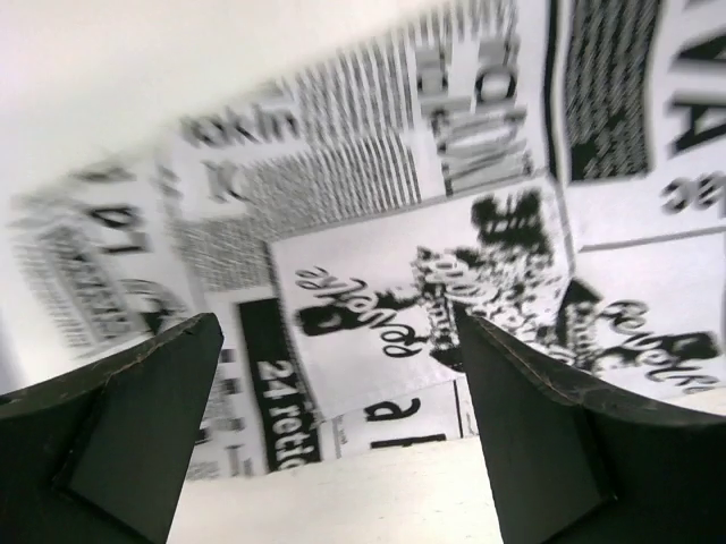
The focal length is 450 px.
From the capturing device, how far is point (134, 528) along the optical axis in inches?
3.79

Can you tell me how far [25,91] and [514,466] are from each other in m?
0.290

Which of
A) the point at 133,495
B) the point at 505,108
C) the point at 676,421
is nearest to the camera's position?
the point at 676,421

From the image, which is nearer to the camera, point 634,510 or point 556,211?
point 634,510

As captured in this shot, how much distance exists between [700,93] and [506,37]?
9.6 centimetres

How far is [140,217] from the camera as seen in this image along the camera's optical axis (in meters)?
0.223

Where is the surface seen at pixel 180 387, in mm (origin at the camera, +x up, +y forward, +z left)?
(-30, 120, 47)

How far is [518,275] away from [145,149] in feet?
0.658

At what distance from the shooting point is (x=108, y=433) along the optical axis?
3.37 inches

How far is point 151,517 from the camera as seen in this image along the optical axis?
103mm

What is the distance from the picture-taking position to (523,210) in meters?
0.219

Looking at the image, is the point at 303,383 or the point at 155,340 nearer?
the point at 155,340

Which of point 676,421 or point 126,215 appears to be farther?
point 126,215

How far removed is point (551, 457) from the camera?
0.264 feet

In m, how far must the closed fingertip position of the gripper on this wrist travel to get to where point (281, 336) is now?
0.095

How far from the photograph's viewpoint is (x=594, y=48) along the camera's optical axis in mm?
202

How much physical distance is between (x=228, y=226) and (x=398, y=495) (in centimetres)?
19.4

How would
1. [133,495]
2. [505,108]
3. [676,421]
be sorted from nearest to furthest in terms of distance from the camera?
[676,421]
[133,495]
[505,108]

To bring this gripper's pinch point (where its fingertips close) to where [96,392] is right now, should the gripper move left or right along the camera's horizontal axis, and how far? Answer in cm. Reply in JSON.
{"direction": "left", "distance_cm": 4.3}

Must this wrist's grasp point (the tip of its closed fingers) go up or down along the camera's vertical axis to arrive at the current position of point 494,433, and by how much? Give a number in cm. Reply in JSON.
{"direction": "down", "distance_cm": 2.4}

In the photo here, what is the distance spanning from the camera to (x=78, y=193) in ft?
0.736

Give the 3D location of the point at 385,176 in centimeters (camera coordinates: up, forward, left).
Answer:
(4.9, 21.9, -1.5)

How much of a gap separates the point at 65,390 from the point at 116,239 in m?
0.161

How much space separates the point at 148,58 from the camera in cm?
22.9

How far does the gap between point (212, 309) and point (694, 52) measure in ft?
0.863

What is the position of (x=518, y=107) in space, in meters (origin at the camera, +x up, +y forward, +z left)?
(0.081, 0.212, -0.079)

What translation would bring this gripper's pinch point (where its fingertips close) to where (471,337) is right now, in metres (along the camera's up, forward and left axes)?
(-0.002, -0.011, -0.042)
